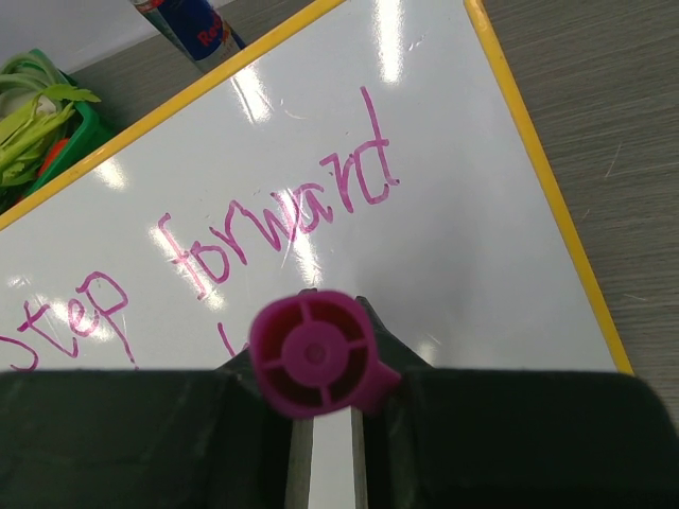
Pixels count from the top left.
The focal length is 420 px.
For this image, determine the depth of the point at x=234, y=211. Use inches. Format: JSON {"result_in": 8}
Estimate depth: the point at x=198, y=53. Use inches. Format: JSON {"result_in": 15}
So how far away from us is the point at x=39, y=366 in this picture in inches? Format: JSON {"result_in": 10}
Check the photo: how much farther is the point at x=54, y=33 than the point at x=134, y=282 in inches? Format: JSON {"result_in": 15}
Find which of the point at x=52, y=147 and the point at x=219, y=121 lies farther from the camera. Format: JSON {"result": "point at x=52, y=147"}
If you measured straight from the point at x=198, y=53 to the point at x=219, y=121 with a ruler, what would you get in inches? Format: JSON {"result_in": 10}
